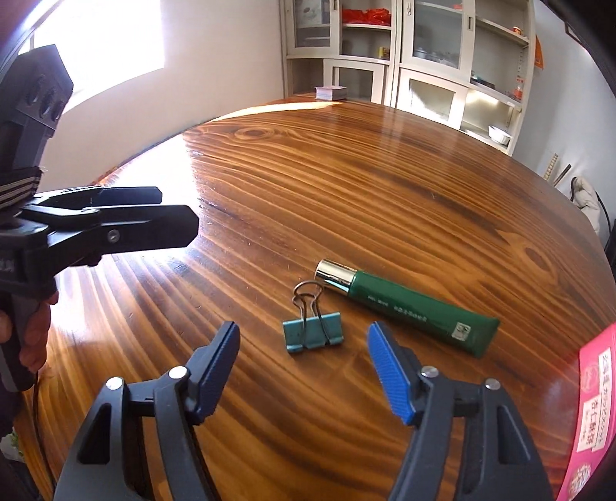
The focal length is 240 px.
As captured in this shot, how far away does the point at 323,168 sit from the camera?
0.858 feet

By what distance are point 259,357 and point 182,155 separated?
348 mm

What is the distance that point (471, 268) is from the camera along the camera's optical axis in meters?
0.16

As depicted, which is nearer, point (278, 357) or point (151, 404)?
point (151, 404)

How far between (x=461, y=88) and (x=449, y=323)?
1.51 meters

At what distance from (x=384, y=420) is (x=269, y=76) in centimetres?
189.3

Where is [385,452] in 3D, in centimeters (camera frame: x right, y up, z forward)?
(4.3, -9.7, 8.7)

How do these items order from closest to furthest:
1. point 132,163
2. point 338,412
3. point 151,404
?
1. point 151,404
2. point 338,412
3. point 132,163

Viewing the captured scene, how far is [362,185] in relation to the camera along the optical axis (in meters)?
0.24

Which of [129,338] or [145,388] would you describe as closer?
[145,388]

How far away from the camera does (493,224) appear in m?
0.20

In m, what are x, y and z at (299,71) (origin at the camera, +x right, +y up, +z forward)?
(-0.022, 1.526, 1.435)

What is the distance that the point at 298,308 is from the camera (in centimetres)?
14.6

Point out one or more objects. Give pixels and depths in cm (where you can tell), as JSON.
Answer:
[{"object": "green tube", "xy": [407, 308], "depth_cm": 12.7}, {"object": "teal binder clip", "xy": [313, 335], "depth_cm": 12.5}, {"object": "table", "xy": [346, 192], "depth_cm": 22.8}, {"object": "pink box", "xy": [593, 404]}]

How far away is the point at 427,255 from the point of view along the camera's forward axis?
173 millimetres

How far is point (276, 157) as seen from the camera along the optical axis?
0.939 feet

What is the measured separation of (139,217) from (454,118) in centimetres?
159.8

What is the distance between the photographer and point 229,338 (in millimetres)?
97
